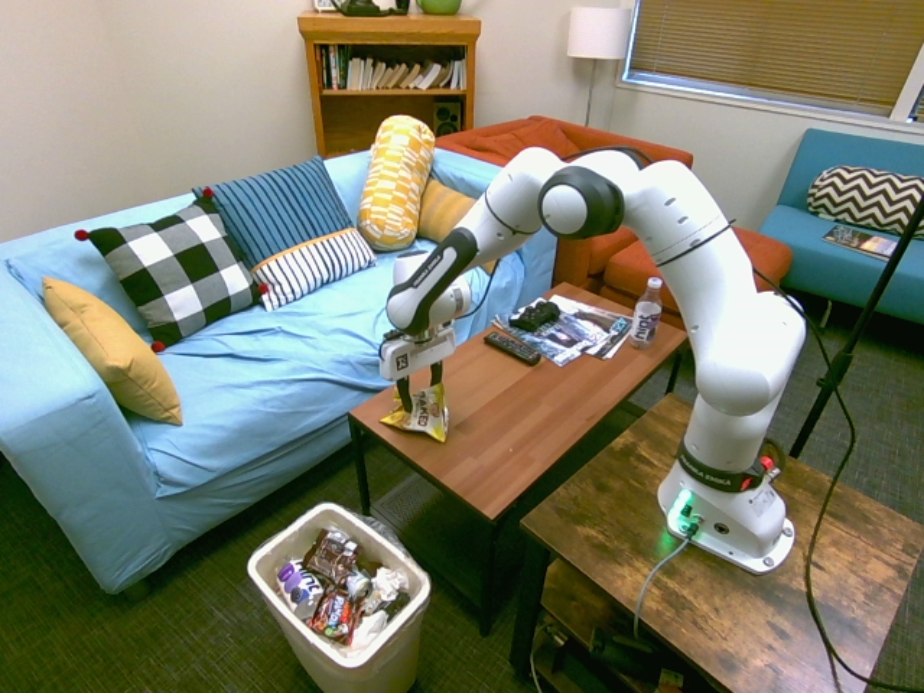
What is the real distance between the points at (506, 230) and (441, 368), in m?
0.458
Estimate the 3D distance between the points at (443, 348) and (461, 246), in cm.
37.8
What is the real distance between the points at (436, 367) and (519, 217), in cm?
48.0
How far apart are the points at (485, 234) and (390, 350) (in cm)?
35.2
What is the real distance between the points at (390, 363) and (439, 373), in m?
0.161
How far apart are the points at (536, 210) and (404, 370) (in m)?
0.472
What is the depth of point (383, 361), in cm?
118.7
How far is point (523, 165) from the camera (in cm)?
87.9
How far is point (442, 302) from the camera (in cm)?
107.8
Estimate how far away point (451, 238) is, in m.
0.961
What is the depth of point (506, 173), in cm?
90.8
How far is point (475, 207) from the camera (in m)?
0.961
